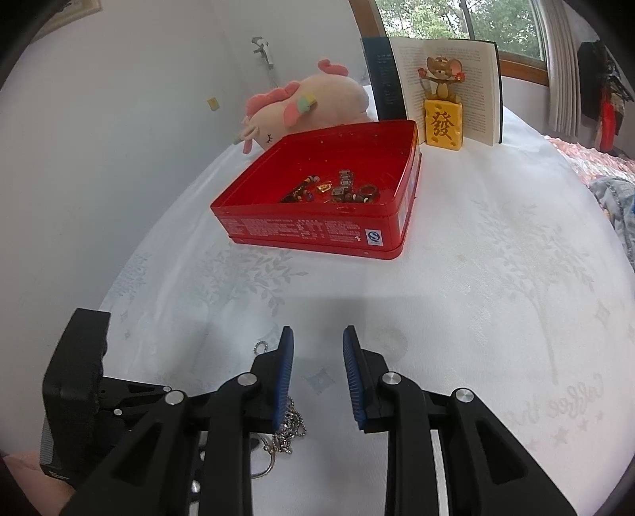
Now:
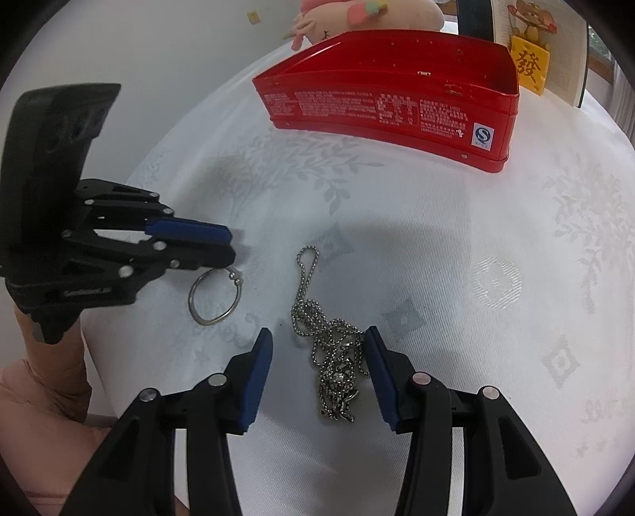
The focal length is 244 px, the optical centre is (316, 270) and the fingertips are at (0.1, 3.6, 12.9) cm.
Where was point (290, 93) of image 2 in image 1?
[238, 220]
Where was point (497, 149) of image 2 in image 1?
[388, 243]
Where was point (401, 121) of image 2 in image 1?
[316, 236]
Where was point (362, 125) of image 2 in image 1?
[292, 241]
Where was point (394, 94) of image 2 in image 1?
[306, 219]
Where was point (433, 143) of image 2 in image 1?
[342, 248]
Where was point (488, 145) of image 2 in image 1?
[380, 242]
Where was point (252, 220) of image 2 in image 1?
[222, 324]
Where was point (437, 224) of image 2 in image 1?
[342, 312]
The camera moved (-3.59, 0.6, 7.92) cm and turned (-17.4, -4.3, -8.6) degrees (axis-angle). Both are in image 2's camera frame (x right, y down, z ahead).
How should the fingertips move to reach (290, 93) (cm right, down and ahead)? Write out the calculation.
Match in image 1: (238, 220)
Lens distortion: too large to triangulate
Estimated depth ≈ 18.6 cm
Right of the camera ≈ -2.5 cm
Down from the camera ≈ -16.7 cm
From the fingertips = (right, down, depth) - fingertips = (-2.5, -16.7, 18.6) - (0.1, 3.6, 12.9) = (-2.6, -20.3, 5.7) cm
Between the fingers? no
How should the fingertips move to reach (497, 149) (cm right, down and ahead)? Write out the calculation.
Match in image 1: (388, 243)
Lens distortion: too large to triangulate
Estimated depth ≈ 12.0 cm
Right of the camera ≈ 12.7 cm
Down from the camera ≈ -8.5 cm
From the fingertips = (right, down, depth) - fingertips = (12.7, -8.5, 12.0) - (0.1, 3.6, 12.9) = (12.6, -12.1, -0.9) cm
Between the fingers? no
